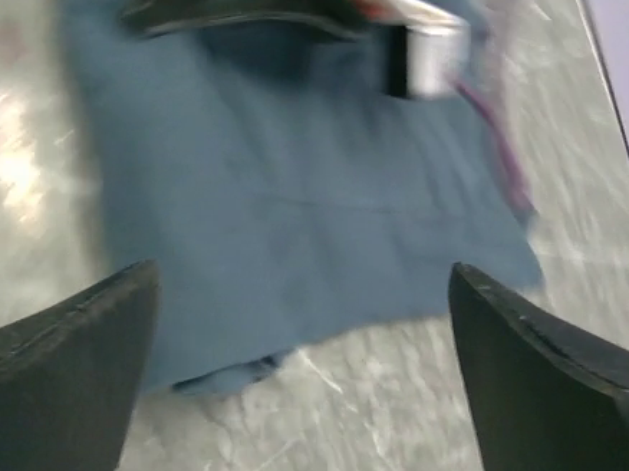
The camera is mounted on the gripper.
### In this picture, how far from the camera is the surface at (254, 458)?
0.288 metres.

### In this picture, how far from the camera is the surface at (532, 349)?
0.091 metres.

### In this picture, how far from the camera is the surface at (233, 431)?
0.284 metres.

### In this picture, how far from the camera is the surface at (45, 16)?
0.267 metres.

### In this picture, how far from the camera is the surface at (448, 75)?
0.315 metres.

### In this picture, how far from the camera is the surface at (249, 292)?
0.259 metres.

